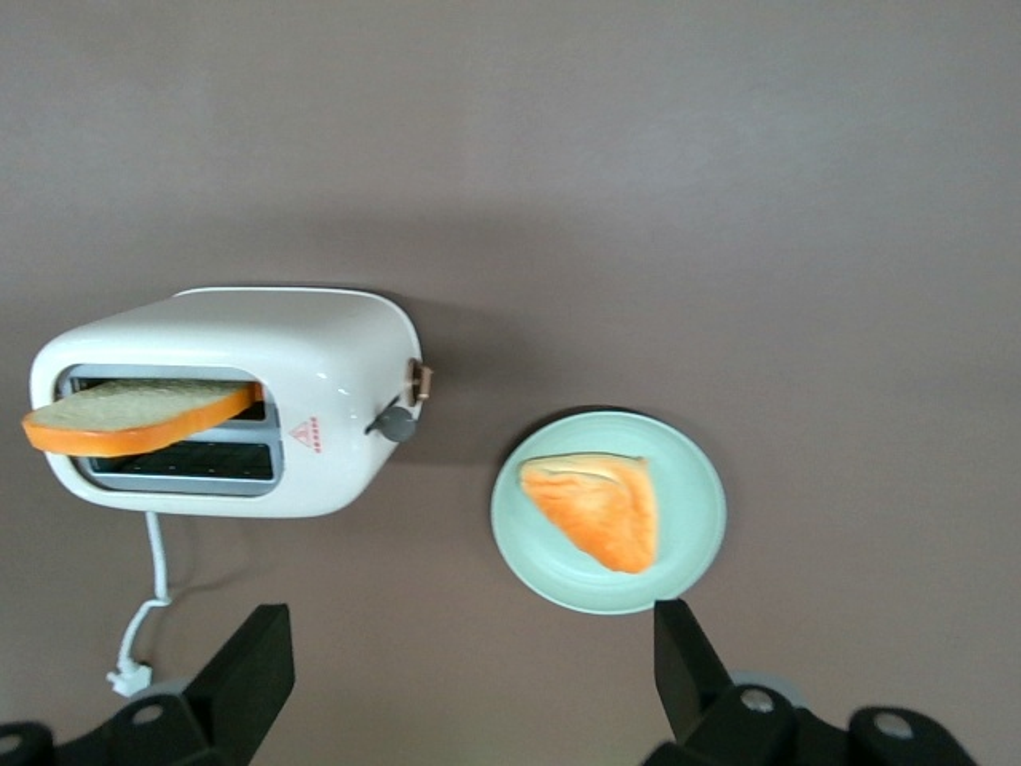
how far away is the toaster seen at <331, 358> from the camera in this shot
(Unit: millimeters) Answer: 372
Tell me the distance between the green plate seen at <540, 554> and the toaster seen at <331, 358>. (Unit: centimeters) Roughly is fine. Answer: 29
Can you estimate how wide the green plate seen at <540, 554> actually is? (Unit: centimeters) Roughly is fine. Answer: 20
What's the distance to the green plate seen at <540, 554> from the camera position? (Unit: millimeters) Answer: 566
